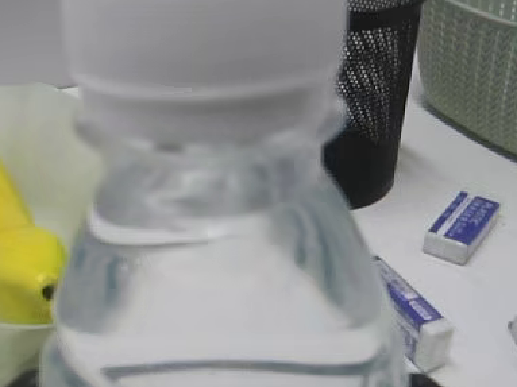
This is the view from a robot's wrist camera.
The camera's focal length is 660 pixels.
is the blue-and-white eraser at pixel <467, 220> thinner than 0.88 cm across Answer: no
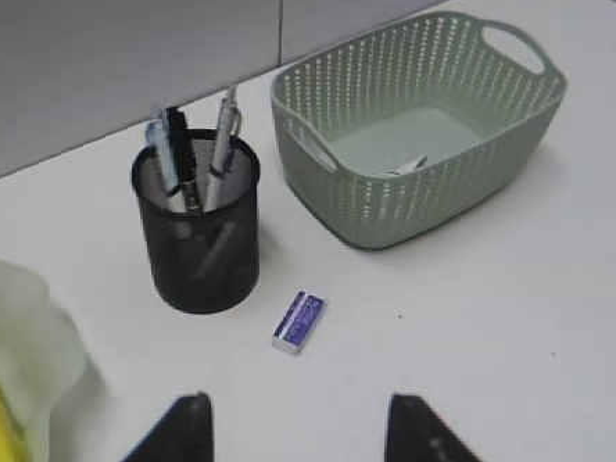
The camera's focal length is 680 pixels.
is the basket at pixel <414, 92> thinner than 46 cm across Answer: yes
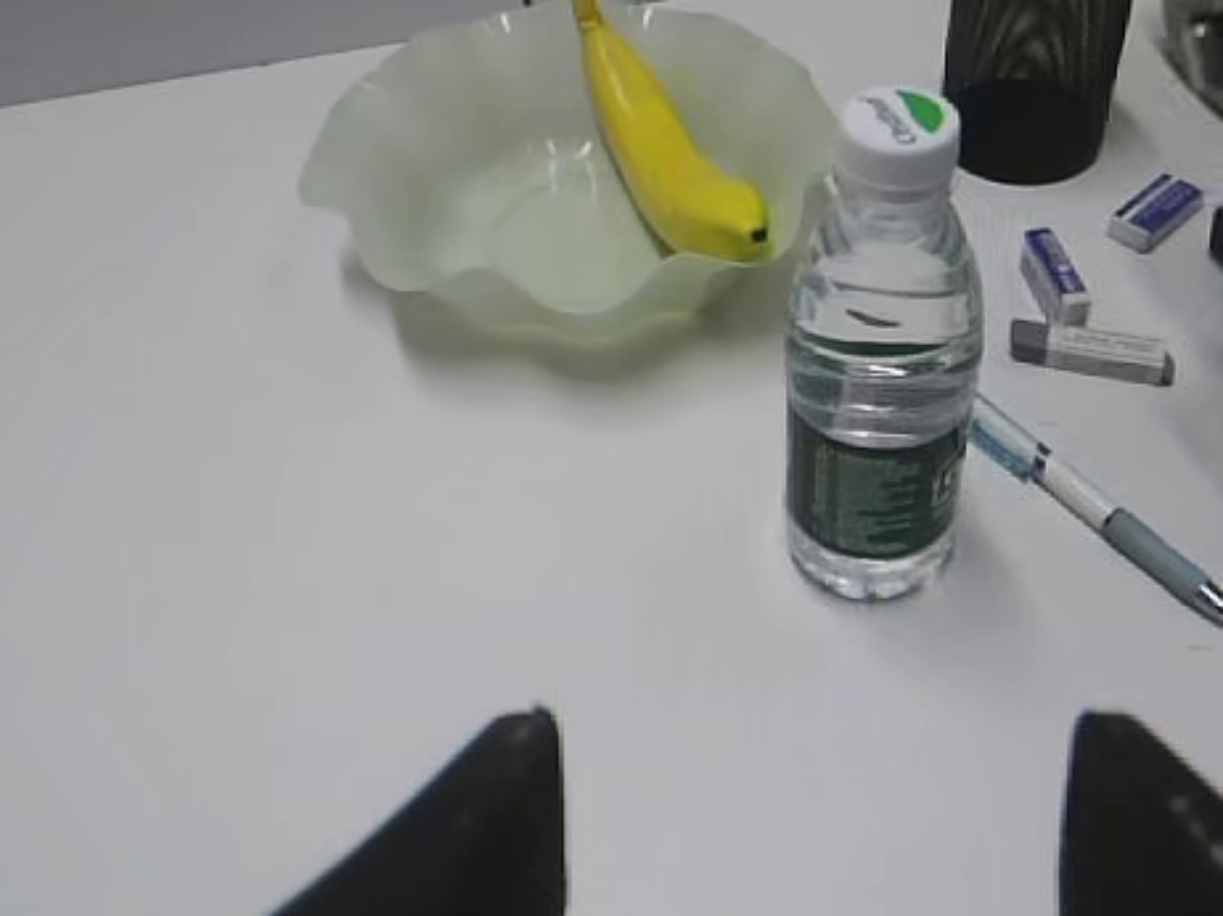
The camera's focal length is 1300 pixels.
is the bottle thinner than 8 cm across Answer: yes
